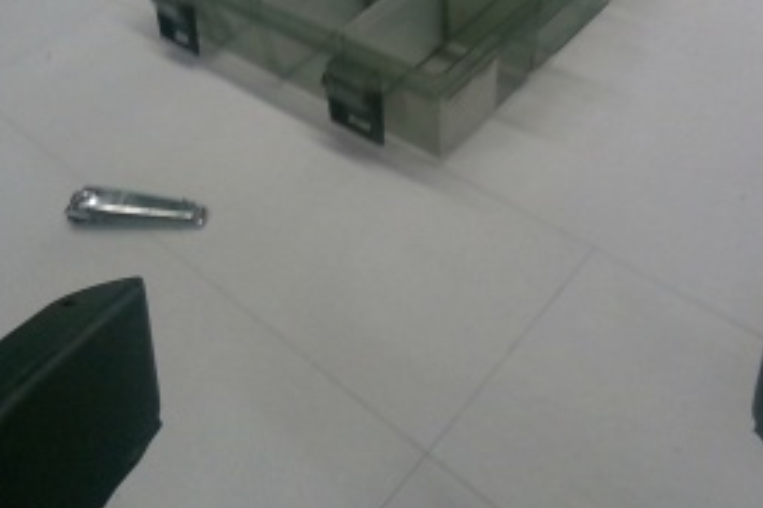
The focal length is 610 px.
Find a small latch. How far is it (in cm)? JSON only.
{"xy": [352, 82], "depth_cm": 22.9}
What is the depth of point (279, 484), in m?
0.180
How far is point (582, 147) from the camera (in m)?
0.242
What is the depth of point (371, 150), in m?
0.254
